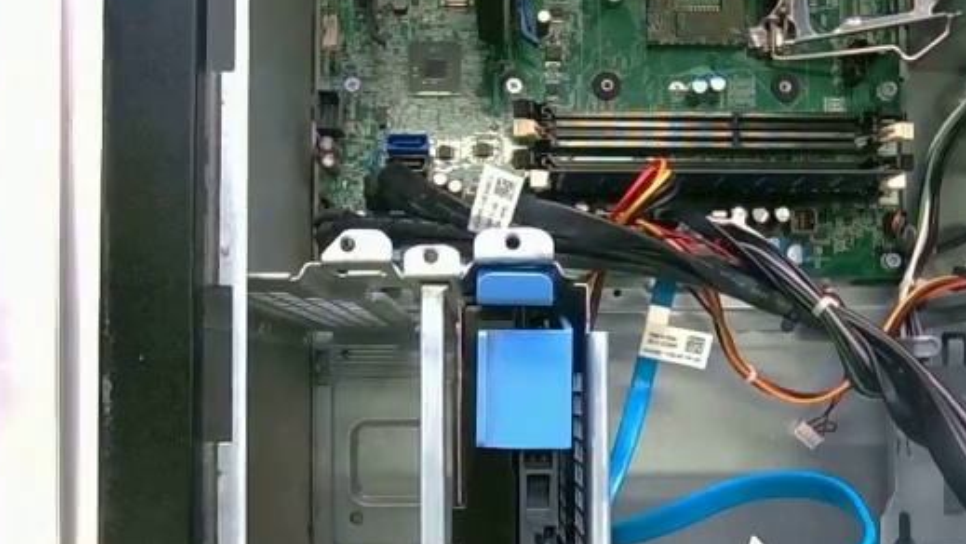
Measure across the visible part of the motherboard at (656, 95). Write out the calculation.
True size ≈ 24.2 cm
Endpoints: (315, 95), (899, 95)
Size in pixels = 899 - 315 = 584 px
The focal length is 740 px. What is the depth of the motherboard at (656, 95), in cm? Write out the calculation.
Depth = focal length * true size / size in pixels = 740 * 24.2 / 584 = 30.7 cm
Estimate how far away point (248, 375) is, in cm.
22.1
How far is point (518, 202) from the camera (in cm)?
23.0
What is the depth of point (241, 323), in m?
0.152
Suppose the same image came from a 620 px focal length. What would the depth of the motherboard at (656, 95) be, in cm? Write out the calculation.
Depth = focal length * true size / size in pixels = 620 * 24.2 / 584 = 25.7 cm
